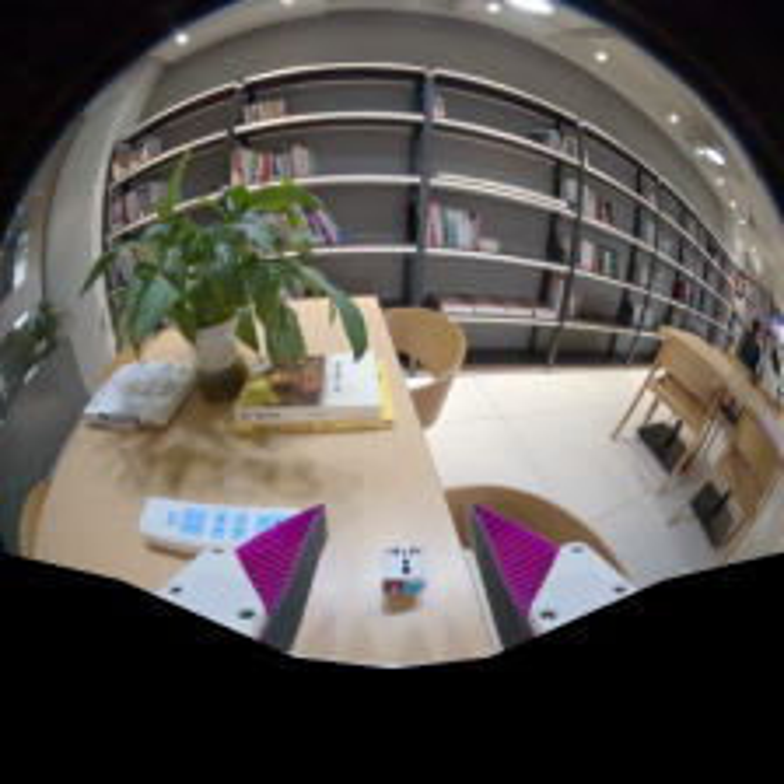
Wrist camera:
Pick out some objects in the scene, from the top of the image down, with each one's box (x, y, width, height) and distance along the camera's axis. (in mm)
- green potted plant: [80, 150, 288, 252]; 245 mm
- wooden table: [35, 298, 459, 367]; 335 mm
- wooden chair: [385, 308, 81, 122]; 883 mm
- white book: [234, 350, 148, 74]; 432 mm
- yellow book: [231, 360, 165, 74]; 421 mm
- wooden chair: [444, 486, 186, 92]; 315 mm
- white power strip: [140, 497, 161, 56]; 231 mm

